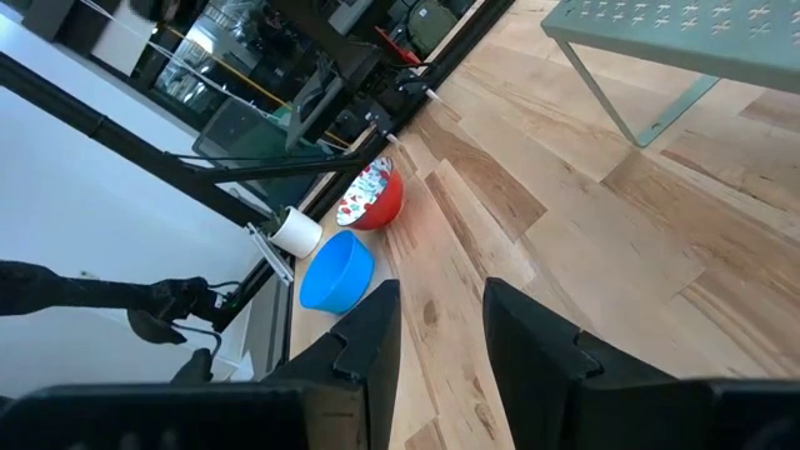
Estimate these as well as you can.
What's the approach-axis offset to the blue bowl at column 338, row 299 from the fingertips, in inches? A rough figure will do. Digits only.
14
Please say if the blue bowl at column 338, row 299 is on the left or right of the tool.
left
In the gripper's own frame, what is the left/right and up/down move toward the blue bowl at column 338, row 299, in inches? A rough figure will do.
4 left and 9 down
